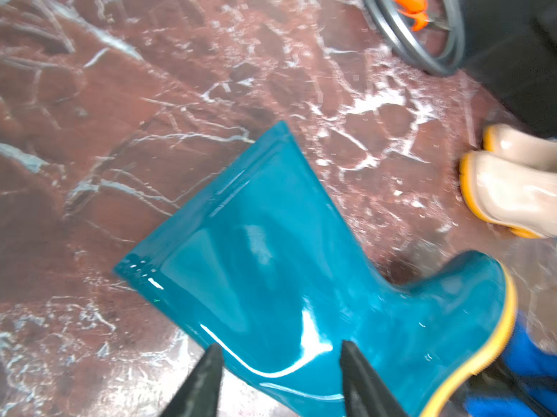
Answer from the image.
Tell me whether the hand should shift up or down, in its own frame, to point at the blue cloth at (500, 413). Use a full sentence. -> To aim directly at the blue cloth at (500, 413), the end effector must shift, in its own frame, down.
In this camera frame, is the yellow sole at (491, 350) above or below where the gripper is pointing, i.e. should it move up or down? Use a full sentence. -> Pointing the TCP at the yellow sole at (491, 350) means moving it in the image down.
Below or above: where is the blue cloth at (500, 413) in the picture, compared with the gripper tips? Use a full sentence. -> The blue cloth at (500, 413) appears below the gripper tips in the picture.
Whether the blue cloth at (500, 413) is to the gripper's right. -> yep
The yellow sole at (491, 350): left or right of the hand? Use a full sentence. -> To center on the yellow sole at (491, 350), the arm must translate right.
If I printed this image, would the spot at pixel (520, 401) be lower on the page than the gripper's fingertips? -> Yep.
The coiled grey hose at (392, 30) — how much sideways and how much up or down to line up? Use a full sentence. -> Lining the jaws up with the coiled grey hose at (392, 30) requires a translation of 14.8 centimeters to the right and 14.7 centimeters up.
